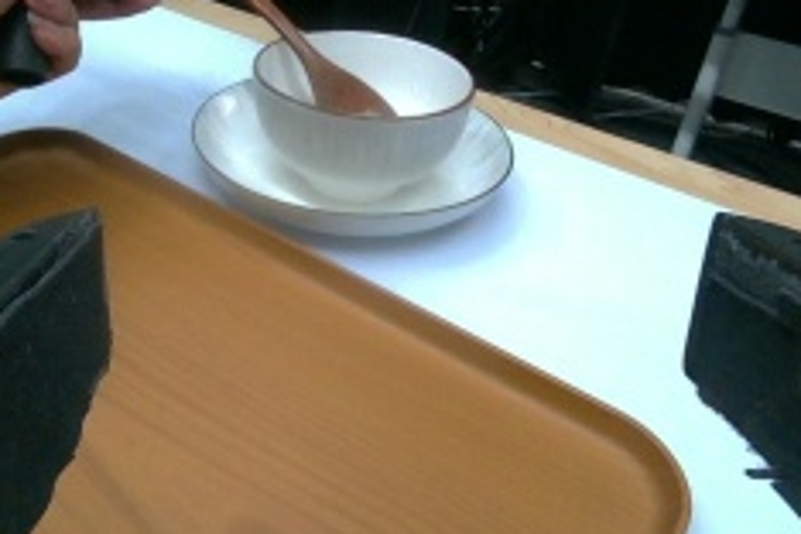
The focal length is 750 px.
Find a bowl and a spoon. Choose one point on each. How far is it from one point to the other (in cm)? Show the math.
Bowl: at (357, 159), depth ≈ 35.8 cm
Spoon: at (347, 94), depth ≈ 41.9 cm
Offset in the image plane ≈ 4.2 cm
Depth offset = 41.9 − 35.8 = 6.1 cm
Total distance = √(offset in the image plane² + depth offset²) = √(4.2² + 6.1²) = 7.4 cm
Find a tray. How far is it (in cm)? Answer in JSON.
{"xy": [337, 474], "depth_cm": 25.6}
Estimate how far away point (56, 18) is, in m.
0.34
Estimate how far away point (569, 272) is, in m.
0.38
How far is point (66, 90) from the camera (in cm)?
51.1
